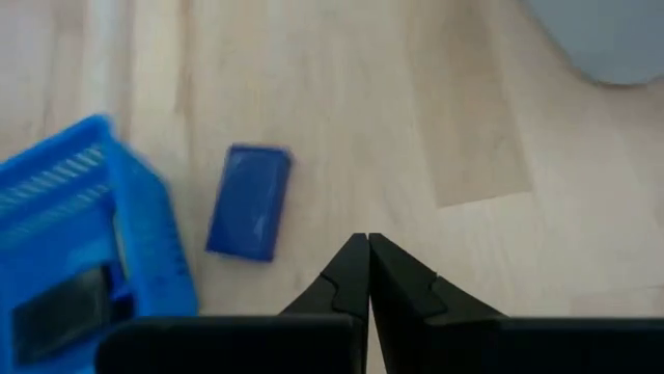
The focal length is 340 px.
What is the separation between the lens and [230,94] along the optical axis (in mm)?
224

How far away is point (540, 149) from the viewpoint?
0.17 meters

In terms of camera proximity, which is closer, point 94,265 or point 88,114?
point 94,265

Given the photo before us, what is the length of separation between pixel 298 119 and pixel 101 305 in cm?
15.2

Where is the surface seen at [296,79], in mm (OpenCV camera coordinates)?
(-24, -71, 216)

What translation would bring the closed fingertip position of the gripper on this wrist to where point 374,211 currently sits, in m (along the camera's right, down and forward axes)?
(0.011, -0.007, 0.073)

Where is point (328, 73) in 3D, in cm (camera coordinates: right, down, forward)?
(-0.3, -7.4, 21.2)

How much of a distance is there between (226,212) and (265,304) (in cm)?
5.4

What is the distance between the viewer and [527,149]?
174 millimetres

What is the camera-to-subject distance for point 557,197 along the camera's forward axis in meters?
0.17

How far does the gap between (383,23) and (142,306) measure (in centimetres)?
20.4

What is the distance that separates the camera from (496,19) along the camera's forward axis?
0.651 ft

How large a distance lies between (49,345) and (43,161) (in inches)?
3.89

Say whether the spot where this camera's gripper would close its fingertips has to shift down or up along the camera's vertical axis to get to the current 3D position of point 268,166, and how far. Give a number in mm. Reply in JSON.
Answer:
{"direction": "up", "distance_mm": 31}

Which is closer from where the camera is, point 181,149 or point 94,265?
point 94,265

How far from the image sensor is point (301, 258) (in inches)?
7.23

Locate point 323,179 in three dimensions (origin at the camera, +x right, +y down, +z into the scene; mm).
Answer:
(-6, -6, 193)

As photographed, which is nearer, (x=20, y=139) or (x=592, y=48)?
(x=592, y=48)

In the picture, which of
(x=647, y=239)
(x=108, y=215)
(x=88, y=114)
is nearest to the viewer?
(x=647, y=239)

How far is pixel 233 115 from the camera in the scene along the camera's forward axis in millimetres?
219

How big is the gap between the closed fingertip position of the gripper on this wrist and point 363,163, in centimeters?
8.8

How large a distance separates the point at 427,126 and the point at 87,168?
0.618 ft

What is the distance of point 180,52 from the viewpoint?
0.24 metres

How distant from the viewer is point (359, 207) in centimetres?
18.4

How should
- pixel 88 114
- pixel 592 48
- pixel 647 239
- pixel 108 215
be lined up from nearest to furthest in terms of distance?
pixel 647 239 → pixel 592 48 → pixel 108 215 → pixel 88 114

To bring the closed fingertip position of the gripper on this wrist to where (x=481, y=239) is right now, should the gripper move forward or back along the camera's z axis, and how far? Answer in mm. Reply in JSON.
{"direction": "forward", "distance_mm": 57}

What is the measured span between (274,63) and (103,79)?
0.459ft
